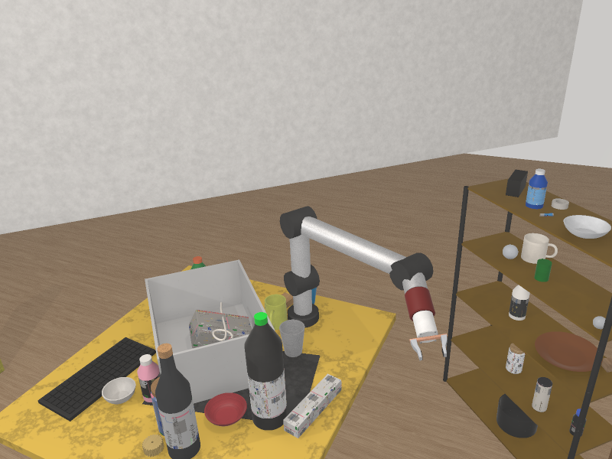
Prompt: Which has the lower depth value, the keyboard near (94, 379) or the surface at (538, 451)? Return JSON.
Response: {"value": "keyboard near (94, 379)"}

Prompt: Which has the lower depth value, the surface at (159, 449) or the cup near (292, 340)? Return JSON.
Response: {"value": "surface at (159, 449)"}

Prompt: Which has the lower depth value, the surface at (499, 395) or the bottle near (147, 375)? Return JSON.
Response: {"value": "bottle near (147, 375)"}

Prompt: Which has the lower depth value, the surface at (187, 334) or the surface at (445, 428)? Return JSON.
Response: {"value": "surface at (187, 334)"}

